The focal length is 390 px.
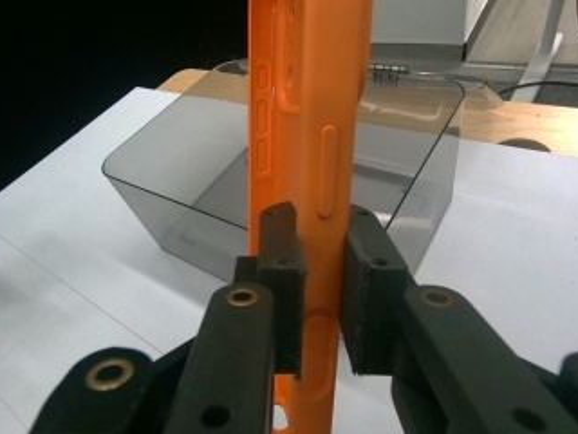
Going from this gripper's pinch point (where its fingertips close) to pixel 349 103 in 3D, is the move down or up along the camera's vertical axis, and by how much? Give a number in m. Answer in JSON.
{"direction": "up", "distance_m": 0.029}

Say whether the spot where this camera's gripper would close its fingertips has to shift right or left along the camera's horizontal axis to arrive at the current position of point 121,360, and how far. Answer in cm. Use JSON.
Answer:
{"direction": "left", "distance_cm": 3.1}

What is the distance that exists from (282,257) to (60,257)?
0.387 m

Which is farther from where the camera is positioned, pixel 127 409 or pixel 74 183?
pixel 74 183

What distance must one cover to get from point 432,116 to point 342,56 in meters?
0.286

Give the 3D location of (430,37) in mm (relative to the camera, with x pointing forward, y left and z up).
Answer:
(1519, -545, 692)

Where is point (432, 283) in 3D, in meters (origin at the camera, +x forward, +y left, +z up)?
(0.281, -0.102, -0.047)

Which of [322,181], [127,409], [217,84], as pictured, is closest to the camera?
[127,409]

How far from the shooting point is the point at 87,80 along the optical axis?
3.162 ft

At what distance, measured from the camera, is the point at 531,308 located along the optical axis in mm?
254

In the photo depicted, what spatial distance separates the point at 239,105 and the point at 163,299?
0.213 meters

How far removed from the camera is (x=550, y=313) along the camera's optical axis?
0.250 m

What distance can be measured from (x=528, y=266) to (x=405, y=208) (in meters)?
0.124

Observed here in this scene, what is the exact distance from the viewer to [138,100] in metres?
0.592

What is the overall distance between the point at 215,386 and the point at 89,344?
0.312m

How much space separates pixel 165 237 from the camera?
0.326 m

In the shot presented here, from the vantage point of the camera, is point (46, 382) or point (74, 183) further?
point (74, 183)

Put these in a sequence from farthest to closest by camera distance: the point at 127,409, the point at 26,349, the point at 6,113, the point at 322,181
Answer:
1. the point at 6,113
2. the point at 26,349
3. the point at 322,181
4. the point at 127,409

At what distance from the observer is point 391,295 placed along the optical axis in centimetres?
7.5

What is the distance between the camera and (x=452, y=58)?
5.091 ft

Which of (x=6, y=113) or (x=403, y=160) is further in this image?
(x=6, y=113)

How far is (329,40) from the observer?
0.075 m

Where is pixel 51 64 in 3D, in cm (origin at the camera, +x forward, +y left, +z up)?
(87.8, 54.5, 35.1)

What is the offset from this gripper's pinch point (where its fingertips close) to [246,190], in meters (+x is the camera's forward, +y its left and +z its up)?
(0.280, 0.048, 0.033)

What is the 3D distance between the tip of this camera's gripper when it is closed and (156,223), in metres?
0.227

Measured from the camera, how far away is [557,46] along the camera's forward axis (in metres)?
1.487

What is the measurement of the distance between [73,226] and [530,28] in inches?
72.52
